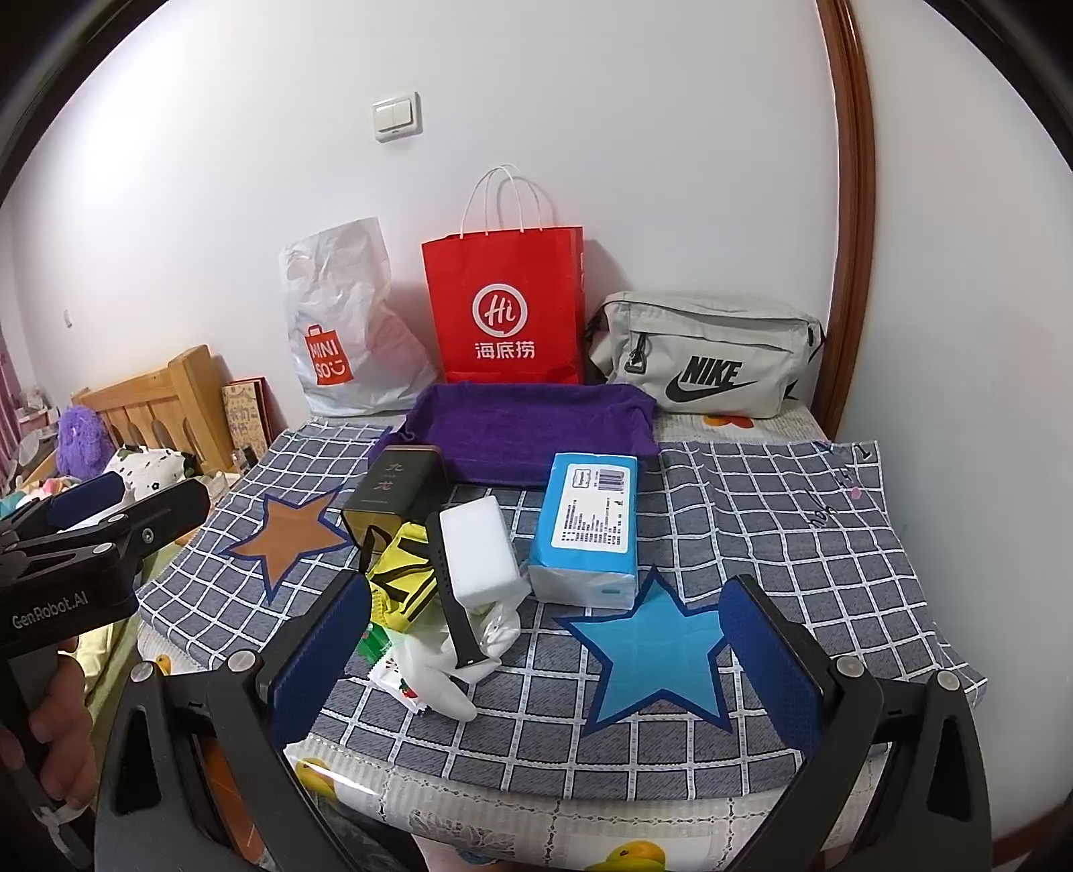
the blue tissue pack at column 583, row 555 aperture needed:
8.6 cm
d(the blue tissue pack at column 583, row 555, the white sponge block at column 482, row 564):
8.3 cm
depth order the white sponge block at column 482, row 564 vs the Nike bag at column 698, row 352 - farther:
the Nike bag
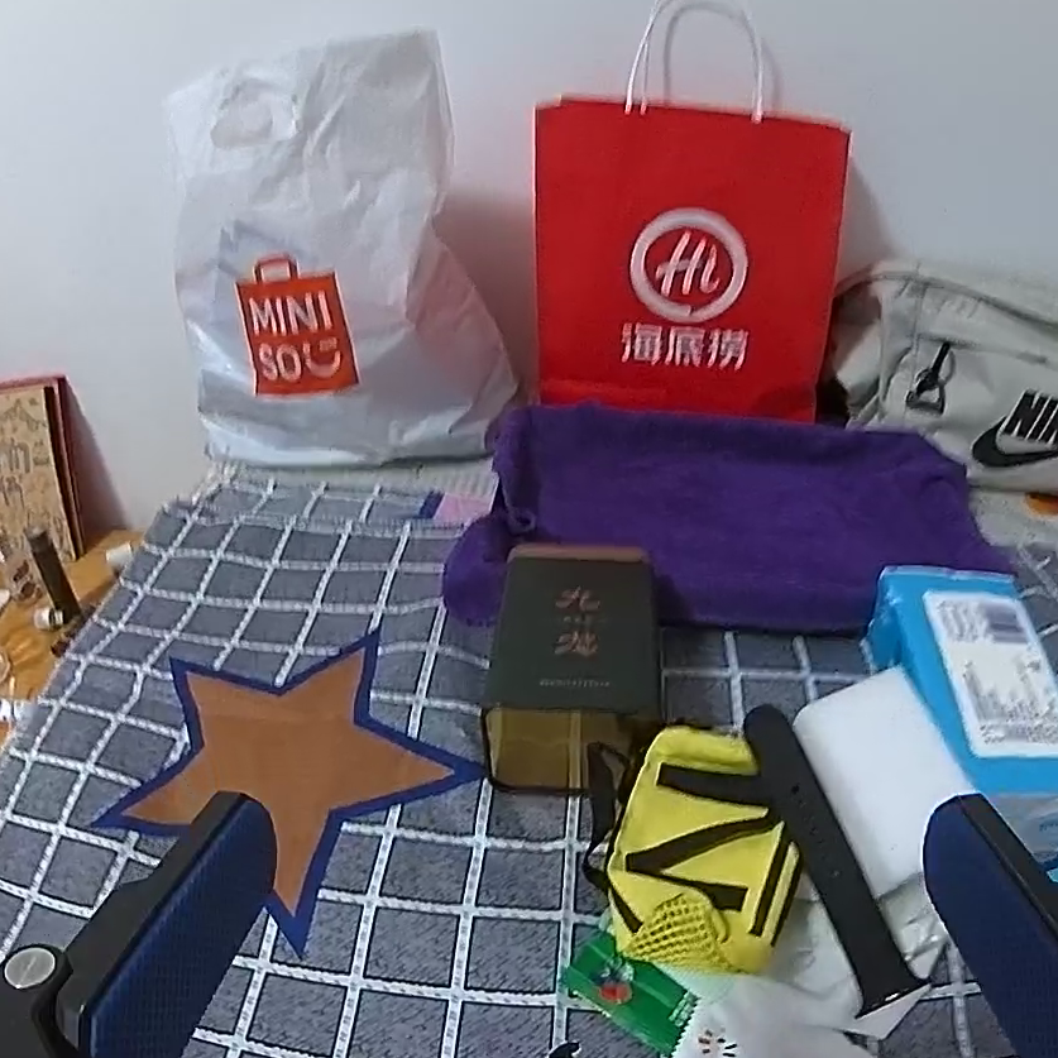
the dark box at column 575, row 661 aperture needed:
7.7 cm
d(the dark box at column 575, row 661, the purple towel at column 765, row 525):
24.5 cm
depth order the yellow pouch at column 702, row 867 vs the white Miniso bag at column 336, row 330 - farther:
the white Miniso bag
